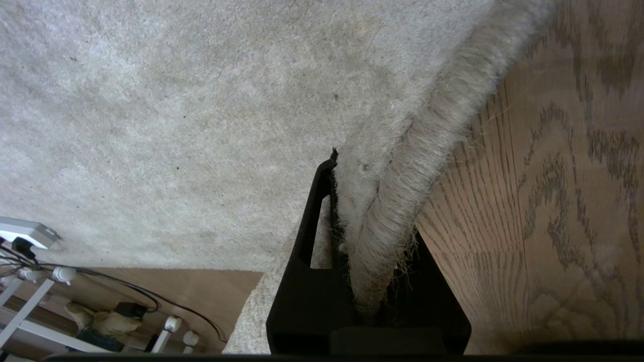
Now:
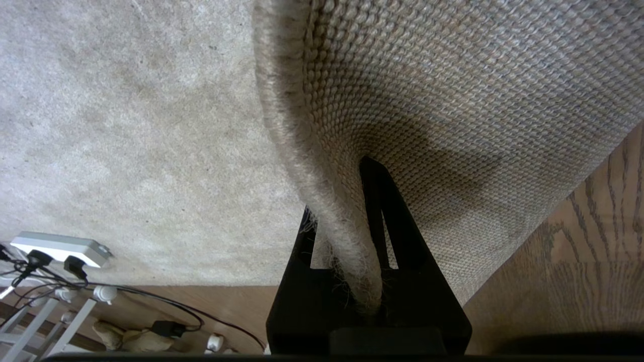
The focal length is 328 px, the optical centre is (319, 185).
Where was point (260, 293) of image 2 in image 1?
[195, 276]
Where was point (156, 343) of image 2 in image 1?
[122, 324]
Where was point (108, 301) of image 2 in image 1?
[68, 282]
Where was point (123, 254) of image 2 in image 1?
[69, 236]
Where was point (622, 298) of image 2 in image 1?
[476, 286]
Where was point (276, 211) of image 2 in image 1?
[176, 200]
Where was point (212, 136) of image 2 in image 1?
[101, 133]
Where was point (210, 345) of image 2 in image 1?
[167, 325]
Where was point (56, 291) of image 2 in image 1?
[21, 271]
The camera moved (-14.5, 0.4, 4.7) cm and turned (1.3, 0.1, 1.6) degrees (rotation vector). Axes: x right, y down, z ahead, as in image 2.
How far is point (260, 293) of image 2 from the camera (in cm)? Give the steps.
Match in image 1: (195, 276)
Lens distortion: small
With the camera's turn undone = (195, 276) rotated by (-1.3, -0.1, -1.6) degrees = (196, 288)
Shift in x = 196 − 260 = -64 px
Pixels from centre = 196 − 319 = -123 px
Depth = (focal length × move right − pixels from centre × move ahead) ÷ shift = (328 × (-14.5) − (-123) × 4.7) ÷ (-64) = (-4756 − (-578.1)) ÷ (-64) = -4177.9 ÷ (-64) = 65.3 cm
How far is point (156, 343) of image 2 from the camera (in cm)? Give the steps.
Match in image 1: (122, 324)
Lens distortion: small
With the camera's turn undone = (122, 324) rotated by (-1.3, -0.1, -1.6) degrees = (123, 339)
Shift in x = 123 − 156 = -33 px
Pixels from centre = 123 − 319 = -196 px
Depth = (focal length × move right − pixels from centre × move ahead) ÷ shift = (328 × (-14.5) − (-196) × 4.7) ÷ (-33) = (-4756 − (-921.2)) ÷ (-33) = -3834.8 ÷ (-33) = 116.2 cm
